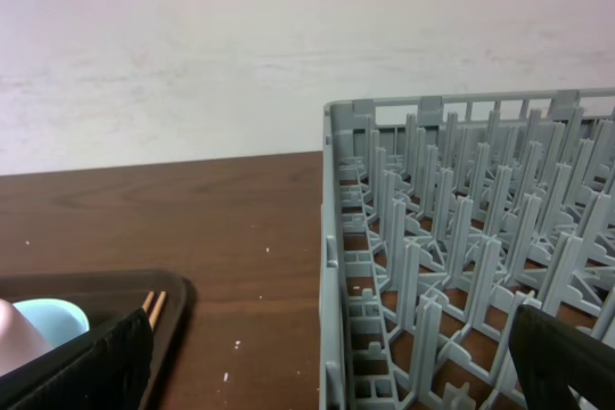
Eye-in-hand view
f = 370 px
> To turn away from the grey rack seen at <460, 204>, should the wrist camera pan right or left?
left
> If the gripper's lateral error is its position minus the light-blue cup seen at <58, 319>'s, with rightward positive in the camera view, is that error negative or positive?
positive
